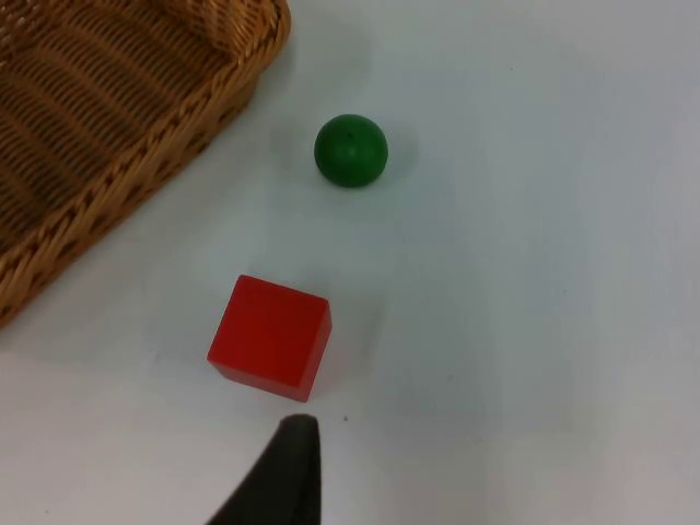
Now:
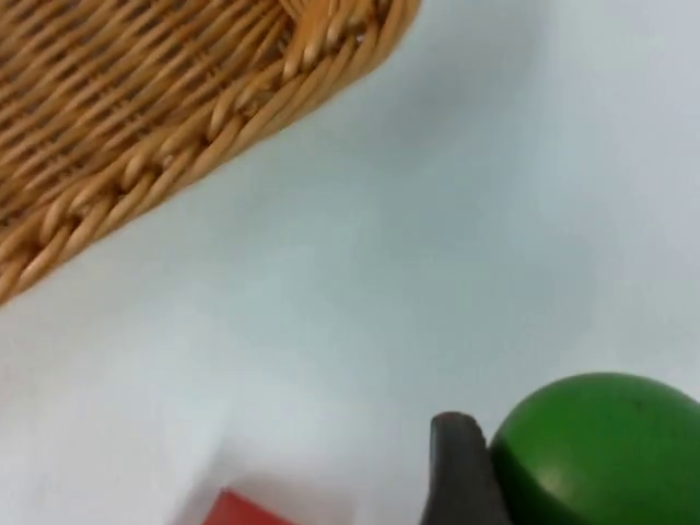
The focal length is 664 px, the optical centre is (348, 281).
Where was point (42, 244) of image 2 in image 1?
[146, 150]
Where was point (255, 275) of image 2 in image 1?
[249, 195]
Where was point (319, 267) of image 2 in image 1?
[283, 184]
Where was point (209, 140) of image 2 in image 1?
[211, 95]
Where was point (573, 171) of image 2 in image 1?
[405, 111]
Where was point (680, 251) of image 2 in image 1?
[473, 136]
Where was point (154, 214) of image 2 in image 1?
[191, 177]
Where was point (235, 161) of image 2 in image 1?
[228, 144]
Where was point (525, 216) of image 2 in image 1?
[385, 137]
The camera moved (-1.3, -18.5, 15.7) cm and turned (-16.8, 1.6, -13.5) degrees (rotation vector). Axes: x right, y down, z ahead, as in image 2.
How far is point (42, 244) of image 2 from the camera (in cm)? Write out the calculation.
In image 1: (146, 150)
Lens distortion: small
Corrected for the turn = (146, 150) rotated by (16.8, -1.6, 13.5) degrees = (165, -127)
Shift in y = -127 - 244 = -371 px
Pixels from centre = -127 - 281 = -408 px
Depth = (focal length · move down - pixels from centre · move ahead) / shift = (664 · (-18.5) - (-408) · 15.7) / (-371) = (-12284 - (-6405.6)) / (-371) = -5878.4 / (-371) = 15.8 cm
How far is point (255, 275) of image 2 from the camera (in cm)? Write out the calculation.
In image 1: (249, 195)
Lens distortion: small
Corrected for the turn = (249, 195) rotated by (16.8, -1.6, 13.5) degrees = (269, -42)
Shift in y = -42 - 275 = -317 px
Pixels from centre = -42 - 281 = -323 px
Depth = (focal length · move down - pixels from centre · move ahead) / shift = (664 · (-18.5) - (-323) · 15.7) / (-317) = (-12284 - (-5071.1)) / (-317) = -7212.9 / (-317) = 22.8 cm
